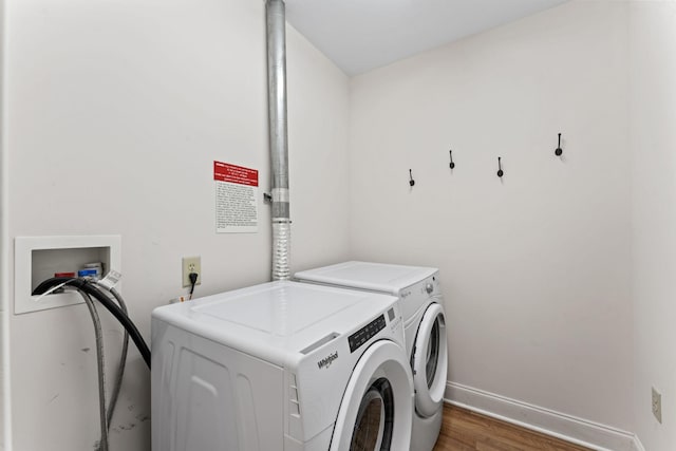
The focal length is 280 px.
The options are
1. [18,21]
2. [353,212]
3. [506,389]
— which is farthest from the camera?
[353,212]

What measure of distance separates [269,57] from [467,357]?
83.8 inches

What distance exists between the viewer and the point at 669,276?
104cm

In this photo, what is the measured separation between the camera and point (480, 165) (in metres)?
1.77

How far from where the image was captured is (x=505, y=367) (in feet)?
5.57

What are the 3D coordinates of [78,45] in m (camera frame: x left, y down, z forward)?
(0.79, -0.55, 0.86)

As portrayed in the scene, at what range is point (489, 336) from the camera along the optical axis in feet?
5.74

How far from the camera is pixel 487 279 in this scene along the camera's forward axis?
5.76ft

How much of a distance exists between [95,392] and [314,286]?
800 millimetres

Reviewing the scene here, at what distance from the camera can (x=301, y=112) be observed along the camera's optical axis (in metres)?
1.78

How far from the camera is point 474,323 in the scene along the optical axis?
5.89 feet

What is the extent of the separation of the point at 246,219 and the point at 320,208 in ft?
2.13

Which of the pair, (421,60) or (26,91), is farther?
(421,60)

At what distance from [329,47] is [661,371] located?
2.37 metres

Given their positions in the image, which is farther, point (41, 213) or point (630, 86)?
point (630, 86)

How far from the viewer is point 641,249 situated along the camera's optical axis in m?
1.29

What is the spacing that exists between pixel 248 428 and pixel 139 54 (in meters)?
1.24

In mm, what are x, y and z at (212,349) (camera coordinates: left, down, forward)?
(327, 323, 734)

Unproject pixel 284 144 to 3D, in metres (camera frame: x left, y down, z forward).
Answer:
(0.28, -0.43, 1.49)

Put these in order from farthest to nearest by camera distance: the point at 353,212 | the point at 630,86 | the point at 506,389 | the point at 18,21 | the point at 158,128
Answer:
the point at 353,212, the point at 506,389, the point at 630,86, the point at 158,128, the point at 18,21

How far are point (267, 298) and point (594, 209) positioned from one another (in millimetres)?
1699

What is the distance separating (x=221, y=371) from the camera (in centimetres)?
71

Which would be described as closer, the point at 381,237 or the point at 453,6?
the point at 453,6
